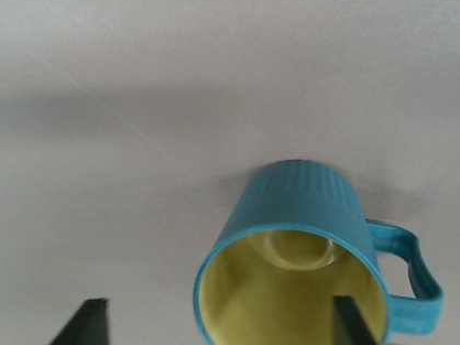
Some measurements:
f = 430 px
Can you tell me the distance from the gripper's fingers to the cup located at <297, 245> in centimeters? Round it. about 10 cm
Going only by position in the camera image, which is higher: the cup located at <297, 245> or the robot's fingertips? the cup located at <297, 245>
